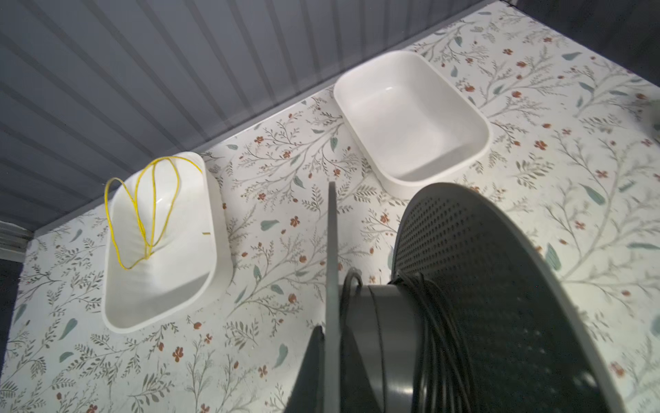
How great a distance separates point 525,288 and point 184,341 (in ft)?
1.319

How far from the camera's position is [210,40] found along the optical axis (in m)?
0.387

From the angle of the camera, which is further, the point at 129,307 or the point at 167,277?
the point at 167,277

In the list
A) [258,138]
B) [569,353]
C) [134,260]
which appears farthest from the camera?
[258,138]

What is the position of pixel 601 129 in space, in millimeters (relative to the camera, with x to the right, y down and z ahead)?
(411, -110, 350)

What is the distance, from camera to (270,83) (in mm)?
486

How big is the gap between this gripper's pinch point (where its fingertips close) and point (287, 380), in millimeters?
250

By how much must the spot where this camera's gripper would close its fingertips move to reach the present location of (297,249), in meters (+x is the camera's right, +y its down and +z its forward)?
(-0.050, 0.010, 0.263)

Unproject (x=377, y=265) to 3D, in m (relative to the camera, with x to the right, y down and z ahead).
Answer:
(0.066, 0.078, 0.326)

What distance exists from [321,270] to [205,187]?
21.2cm

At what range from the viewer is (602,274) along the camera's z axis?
27.5 centimetres

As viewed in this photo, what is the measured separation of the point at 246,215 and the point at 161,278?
16.1cm

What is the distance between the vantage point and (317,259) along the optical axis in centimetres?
34.5

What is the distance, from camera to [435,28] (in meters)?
0.523

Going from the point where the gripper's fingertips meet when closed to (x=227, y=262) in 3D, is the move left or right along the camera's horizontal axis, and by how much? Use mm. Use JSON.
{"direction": "left", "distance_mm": 149}

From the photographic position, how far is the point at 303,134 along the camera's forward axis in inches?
17.81

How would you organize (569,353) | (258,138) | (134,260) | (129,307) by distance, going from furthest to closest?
1. (258,138)
2. (134,260)
3. (129,307)
4. (569,353)

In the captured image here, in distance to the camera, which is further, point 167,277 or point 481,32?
point 481,32

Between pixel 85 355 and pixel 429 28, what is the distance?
87.6 centimetres

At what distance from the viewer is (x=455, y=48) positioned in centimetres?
47.7

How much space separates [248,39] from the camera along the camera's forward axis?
41.0 cm

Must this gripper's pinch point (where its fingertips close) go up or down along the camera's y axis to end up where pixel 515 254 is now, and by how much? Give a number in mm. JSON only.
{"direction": "up", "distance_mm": 35}

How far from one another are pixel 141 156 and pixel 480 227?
60.7 cm

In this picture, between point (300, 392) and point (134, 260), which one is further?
point (134, 260)

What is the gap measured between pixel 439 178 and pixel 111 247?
47.2 centimetres

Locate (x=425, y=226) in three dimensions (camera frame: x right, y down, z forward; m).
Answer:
(0.061, 0.012, 0.148)

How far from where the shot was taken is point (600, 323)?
25.7 cm
